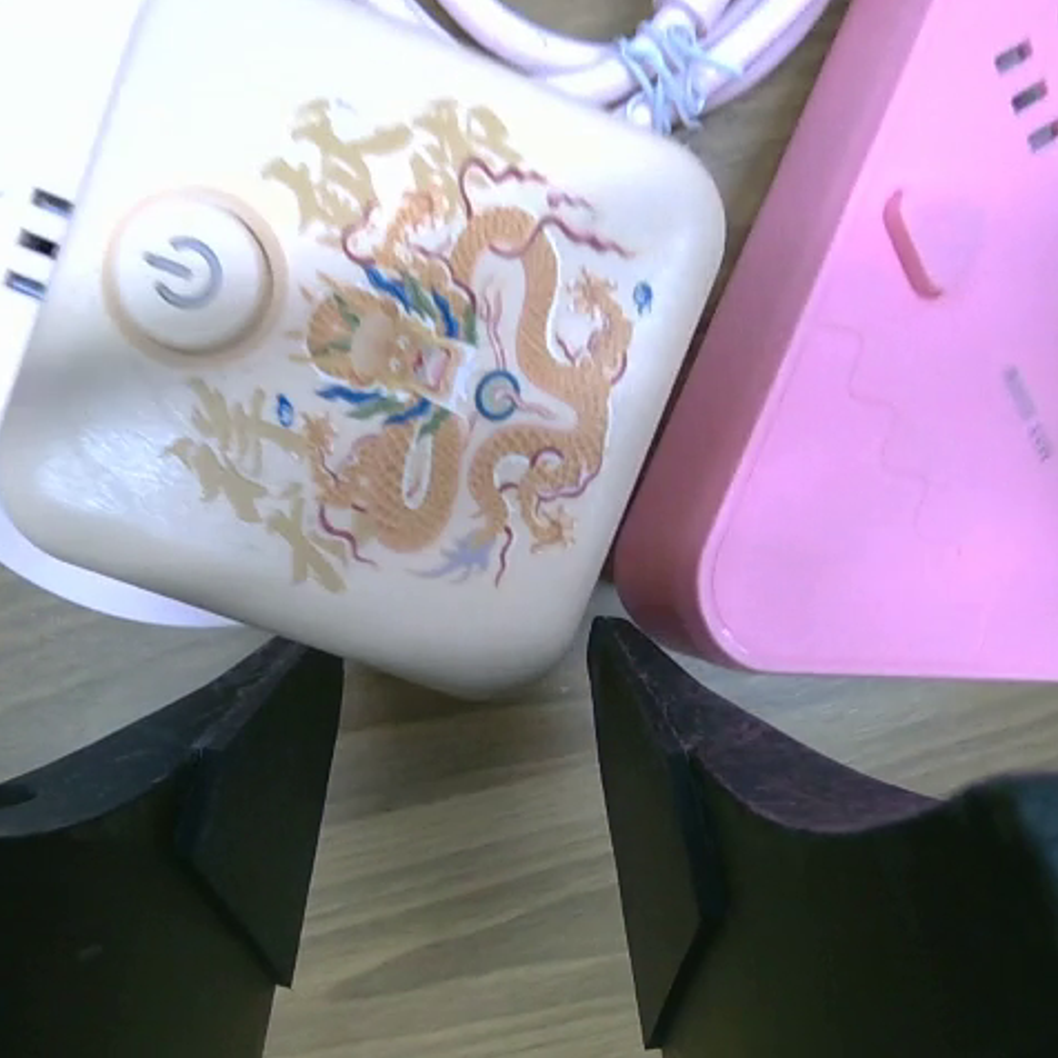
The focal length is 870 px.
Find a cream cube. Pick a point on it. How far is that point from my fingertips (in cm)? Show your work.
Where the fingertips would meet: at (465, 634), depth ≈ 14.9 cm
Cream cube: at (383, 372), depth ≈ 7.7 cm
Ahead = object depth - fingertip depth = 7.7 - 14.9 = -7.2 cm
Right of the fingertips ≈ -0.4 cm
Down from the fingertips ≈ -3.1 cm
Straight-line distance = √(ahead² + right² + down²) = √((-7.2)² + (-0.4)² + (-3.1)²) = 7.8 cm
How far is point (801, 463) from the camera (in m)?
0.128
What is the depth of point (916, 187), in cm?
12.6
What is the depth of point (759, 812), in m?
0.067
